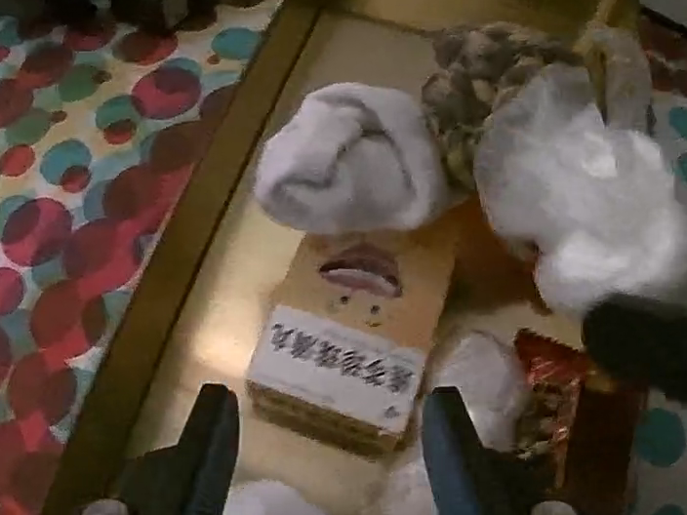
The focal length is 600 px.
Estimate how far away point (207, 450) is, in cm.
9.8
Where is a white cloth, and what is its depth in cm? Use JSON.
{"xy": [356, 163], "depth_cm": 16.6}
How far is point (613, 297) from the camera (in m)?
0.117
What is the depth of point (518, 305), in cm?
22.5
